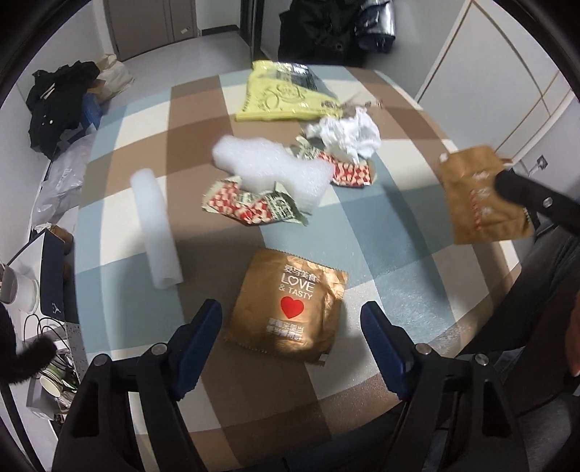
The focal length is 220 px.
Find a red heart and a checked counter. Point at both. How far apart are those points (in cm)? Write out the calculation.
Red heart: pixel (290, 305), depth ≈ 12.8 cm
Checked counter: pixel (381, 225), depth ≈ 16.1 cm
Gap in the image plane ≈ 8.6 cm
Depth gap = 16.1 − 12.8 = 3.3 cm
Distance = √(gap in the image plane² + depth gap²) = √(8.6² + 3.3²) = 9.2 cm
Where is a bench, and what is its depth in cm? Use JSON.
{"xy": [392, 203], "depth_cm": 17.0}
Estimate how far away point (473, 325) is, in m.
0.139
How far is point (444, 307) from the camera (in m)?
0.143
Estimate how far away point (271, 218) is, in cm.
14.0
